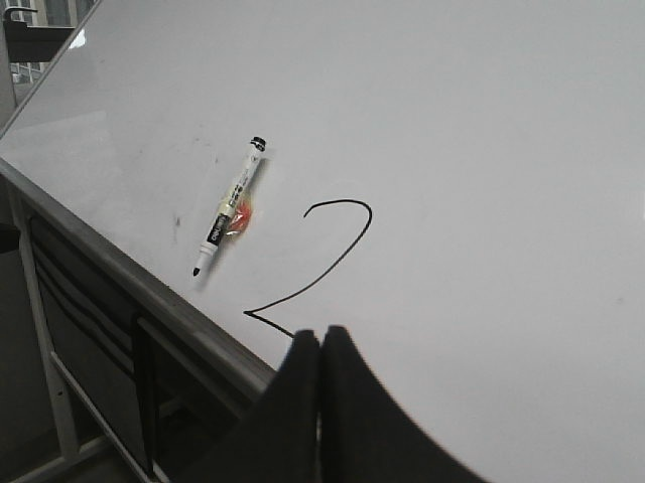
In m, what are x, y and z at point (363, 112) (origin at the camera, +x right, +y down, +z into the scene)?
(0.032, -0.103, 0.426)

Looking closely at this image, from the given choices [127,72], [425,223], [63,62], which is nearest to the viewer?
[425,223]

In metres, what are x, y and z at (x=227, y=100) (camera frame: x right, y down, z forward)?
(-0.109, -0.143, 0.541)

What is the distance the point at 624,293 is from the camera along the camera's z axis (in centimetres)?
26.4

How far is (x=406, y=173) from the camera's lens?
14.68 inches

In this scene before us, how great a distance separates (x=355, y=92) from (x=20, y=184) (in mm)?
533

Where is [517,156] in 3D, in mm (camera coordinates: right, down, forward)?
(127, -50, 330)

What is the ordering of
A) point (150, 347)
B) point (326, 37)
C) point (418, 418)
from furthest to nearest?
point (150, 347) → point (326, 37) → point (418, 418)

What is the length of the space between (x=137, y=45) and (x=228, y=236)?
41.3 centimetres

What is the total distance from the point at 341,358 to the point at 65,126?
752mm

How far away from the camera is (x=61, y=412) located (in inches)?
44.55

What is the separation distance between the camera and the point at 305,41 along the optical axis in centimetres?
51.4

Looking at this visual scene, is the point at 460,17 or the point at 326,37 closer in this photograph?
the point at 460,17

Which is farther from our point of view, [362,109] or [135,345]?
[135,345]

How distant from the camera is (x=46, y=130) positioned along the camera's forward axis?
2.450 ft

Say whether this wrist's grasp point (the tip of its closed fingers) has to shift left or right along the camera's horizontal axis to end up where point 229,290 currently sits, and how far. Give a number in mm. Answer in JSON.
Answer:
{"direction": "left", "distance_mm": 83}

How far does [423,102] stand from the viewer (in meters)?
0.394

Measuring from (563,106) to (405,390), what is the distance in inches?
8.33

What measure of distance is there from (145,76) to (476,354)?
0.562 meters

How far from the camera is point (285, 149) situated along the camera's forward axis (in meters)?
0.458

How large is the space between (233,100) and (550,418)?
1.397ft

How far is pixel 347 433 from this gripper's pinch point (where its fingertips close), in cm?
4.5

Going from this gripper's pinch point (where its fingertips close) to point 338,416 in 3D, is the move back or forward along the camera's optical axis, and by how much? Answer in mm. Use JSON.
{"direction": "back", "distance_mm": 40}

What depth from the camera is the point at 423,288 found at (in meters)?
0.326

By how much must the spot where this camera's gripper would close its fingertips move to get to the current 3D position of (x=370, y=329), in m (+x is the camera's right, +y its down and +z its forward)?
(0.029, 0.035, 0.217)

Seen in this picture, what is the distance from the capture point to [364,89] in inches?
17.21

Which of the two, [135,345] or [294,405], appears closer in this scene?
[294,405]
